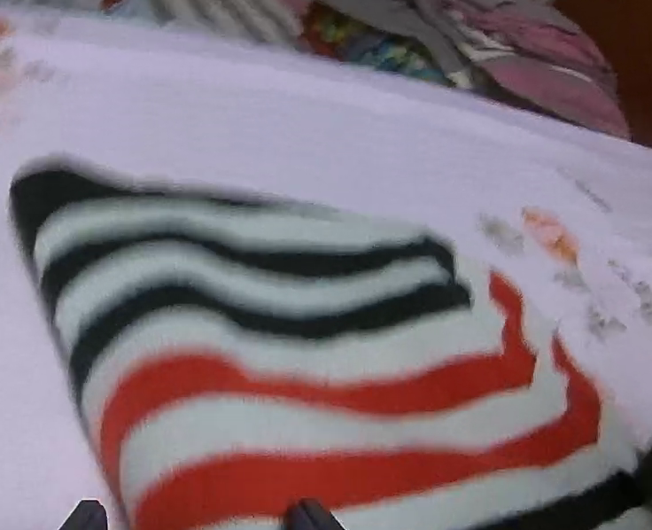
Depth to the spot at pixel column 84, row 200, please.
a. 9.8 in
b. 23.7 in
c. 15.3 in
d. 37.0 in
a
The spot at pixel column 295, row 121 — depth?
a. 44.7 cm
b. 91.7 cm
a
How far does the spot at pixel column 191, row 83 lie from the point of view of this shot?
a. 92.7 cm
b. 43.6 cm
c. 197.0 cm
b
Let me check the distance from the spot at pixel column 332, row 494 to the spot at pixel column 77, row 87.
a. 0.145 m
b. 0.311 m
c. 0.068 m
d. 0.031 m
b
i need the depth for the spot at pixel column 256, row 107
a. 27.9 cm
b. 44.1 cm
b
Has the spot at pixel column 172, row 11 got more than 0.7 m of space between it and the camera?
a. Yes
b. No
a
